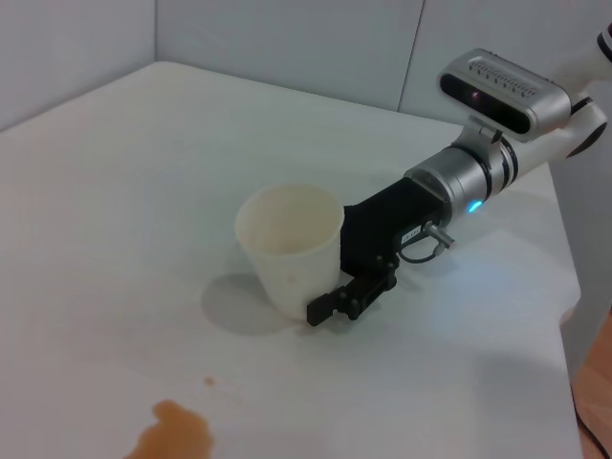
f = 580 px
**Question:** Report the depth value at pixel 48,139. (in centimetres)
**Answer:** about 62.0cm

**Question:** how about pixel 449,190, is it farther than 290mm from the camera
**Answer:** yes

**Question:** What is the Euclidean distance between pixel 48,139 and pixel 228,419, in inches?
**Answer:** about 16.3in

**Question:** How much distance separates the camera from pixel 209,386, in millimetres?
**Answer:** about 359mm

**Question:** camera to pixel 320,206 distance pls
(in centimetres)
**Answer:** about 42.4cm

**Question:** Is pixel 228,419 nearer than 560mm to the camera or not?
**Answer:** yes

